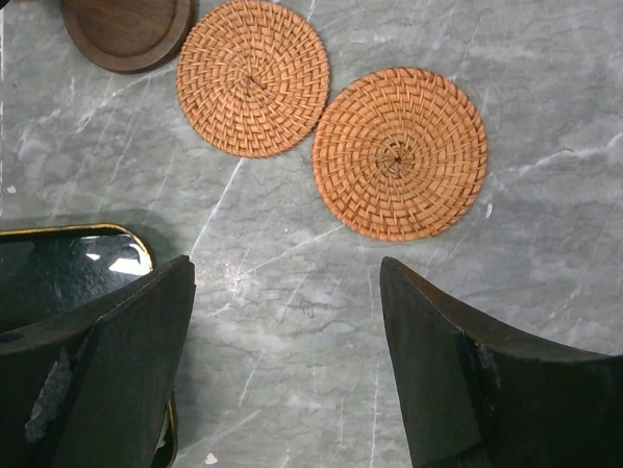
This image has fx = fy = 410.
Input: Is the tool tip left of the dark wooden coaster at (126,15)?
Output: no
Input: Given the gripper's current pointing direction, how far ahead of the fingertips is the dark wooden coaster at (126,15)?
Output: 7.3 inches
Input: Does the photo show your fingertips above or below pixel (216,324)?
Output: above
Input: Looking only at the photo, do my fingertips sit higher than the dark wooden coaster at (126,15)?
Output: no
